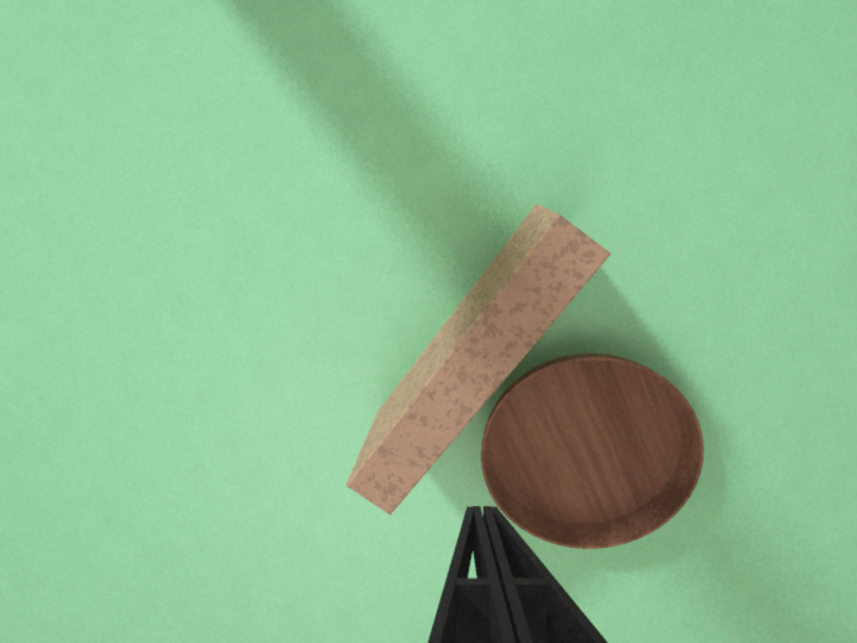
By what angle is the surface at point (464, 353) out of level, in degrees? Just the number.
0
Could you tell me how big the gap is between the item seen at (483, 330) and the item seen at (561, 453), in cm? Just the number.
2
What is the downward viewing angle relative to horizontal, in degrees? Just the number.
73
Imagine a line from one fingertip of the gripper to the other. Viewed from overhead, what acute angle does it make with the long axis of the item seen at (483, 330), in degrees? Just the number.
55
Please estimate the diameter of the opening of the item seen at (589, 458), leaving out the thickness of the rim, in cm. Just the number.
12
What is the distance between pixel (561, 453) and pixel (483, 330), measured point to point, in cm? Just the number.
13
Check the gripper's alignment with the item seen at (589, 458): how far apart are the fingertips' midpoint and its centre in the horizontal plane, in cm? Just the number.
9
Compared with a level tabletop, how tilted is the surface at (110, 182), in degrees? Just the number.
0
